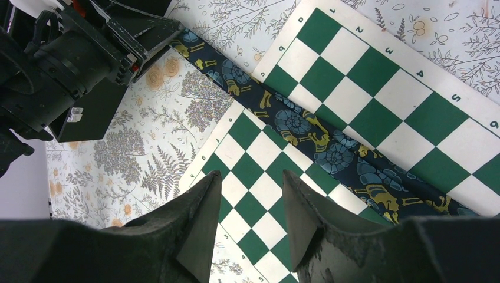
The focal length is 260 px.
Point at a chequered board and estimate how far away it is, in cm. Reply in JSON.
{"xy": [342, 68], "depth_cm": 27.4}
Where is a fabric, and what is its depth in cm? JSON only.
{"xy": [398, 194], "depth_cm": 24.7}
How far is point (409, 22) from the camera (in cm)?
24.2
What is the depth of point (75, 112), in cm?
40.0
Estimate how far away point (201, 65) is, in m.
0.338
